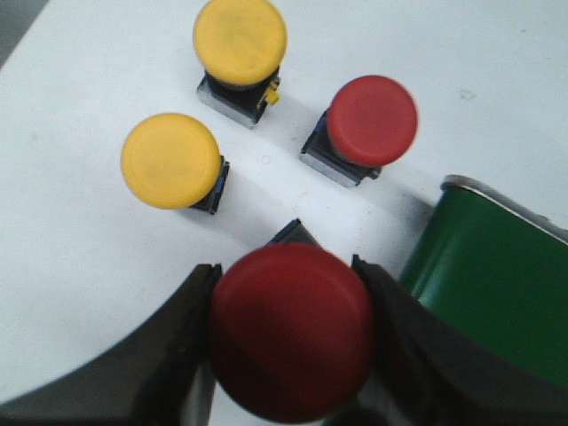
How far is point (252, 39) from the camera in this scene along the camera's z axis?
0.18 meters

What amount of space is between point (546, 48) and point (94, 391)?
1.010 feet

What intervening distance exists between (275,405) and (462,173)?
204 mm

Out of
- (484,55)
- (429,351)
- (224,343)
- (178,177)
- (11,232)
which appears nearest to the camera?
(429,351)

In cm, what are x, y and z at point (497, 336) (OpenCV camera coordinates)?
(8.8, 6.0, 18.2)

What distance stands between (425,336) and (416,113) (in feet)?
0.39

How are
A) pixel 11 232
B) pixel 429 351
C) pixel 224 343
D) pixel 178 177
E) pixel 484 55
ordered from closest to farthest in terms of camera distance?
pixel 429 351, pixel 224 343, pixel 178 177, pixel 11 232, pixel 484 55

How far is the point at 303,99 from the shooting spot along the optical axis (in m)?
0.26

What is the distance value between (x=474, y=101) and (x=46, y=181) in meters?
0.25

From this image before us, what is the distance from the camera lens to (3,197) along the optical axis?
233mm

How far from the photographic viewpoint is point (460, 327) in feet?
0.59

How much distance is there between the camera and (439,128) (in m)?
0.26

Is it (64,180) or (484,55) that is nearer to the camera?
(64,180)

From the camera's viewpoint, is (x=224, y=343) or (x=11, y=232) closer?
(x=224, y=343)

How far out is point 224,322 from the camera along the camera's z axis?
0.10 m

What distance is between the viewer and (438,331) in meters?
0.09

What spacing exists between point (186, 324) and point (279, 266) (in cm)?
2.6

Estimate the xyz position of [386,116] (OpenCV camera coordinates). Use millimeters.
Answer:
(42, -31, 179)

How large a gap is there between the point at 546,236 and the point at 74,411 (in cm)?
19.0

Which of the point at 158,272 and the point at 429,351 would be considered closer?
the point at 429,351

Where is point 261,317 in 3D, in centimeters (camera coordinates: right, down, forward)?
(-0.5, 2.8, 10.0)

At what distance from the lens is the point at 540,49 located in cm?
27.3

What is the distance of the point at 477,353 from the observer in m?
0.08
